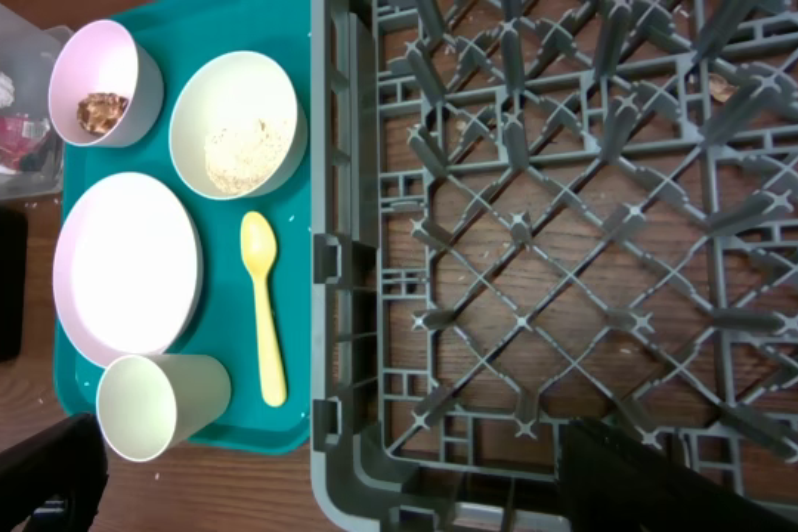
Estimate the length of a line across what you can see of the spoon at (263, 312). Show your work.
Actual span ≈ 15.9 cm
Endpoints: (256, 213), (270, 406)
Span in the image = √((270 - 256)² + (406 - 213)²) = 194 px
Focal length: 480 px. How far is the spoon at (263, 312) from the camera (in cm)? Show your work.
Depth = focal length × actual span / span in the image = 480 × 15.9 / 194 = 39.3 cm
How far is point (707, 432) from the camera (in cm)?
26.6
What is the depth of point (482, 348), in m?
0.328
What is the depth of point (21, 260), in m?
0.539
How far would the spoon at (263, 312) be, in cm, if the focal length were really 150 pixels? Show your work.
Depth = focal length × actual span / span in the image = 150 × 15.9 / 194 = 12.3 cm
